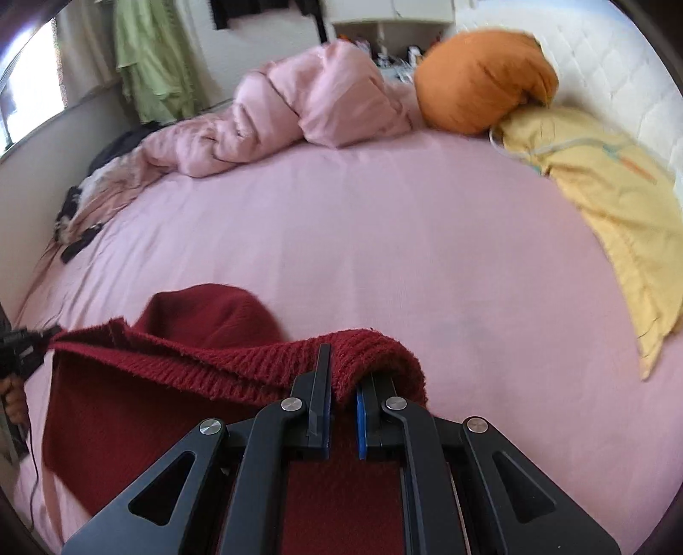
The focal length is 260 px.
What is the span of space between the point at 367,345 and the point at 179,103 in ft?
4.782

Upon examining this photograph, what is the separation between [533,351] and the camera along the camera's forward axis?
7.08 inches

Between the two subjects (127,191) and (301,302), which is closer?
(301,302)

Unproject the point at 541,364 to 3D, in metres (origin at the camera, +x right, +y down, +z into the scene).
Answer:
(0.176, 0.069, 0.170)

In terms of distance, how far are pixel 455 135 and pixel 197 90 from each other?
1.323 metres

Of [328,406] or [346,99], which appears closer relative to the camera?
[328,406]

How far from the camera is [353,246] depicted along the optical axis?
0.983ft

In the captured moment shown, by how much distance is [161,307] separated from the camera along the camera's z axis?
0.268m

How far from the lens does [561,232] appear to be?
25.2cm

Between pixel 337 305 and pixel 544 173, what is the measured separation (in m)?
0.449

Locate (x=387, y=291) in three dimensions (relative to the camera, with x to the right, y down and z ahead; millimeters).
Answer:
(46, 6, 252)

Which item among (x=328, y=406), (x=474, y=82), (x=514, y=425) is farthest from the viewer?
(x=474, y=82)

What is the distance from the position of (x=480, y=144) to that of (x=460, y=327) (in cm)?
43.5

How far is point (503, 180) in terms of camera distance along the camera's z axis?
338 millimetres

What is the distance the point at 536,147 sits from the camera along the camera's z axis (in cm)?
34.6

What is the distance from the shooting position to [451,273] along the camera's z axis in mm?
250

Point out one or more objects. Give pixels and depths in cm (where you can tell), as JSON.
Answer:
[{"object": "crumpled pink duvet", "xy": [290, 115], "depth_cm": 49.0}, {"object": "yellow pillow", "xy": [610, 188]}, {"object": "white quilted headboard", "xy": [610, 56]}, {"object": "green garment", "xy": [149, 64]}, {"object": "orange pillow", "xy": [482, 81], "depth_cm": 32.2}, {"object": "bed", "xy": [384, 238], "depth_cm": 29.9}]

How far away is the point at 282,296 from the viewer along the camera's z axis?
0.275 metres
